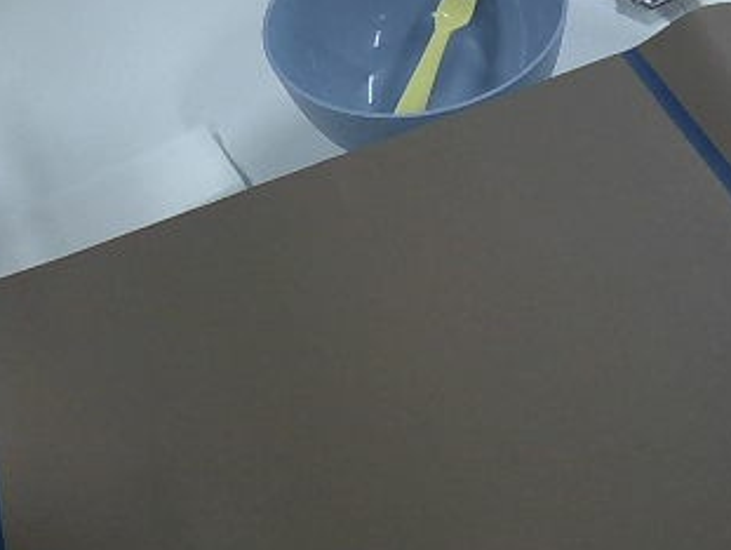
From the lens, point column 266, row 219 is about 59.5 centimeters away.
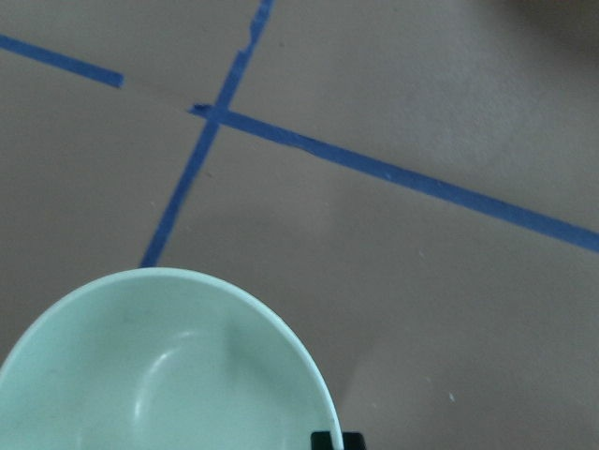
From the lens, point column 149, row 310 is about 18.7 centimeters away.
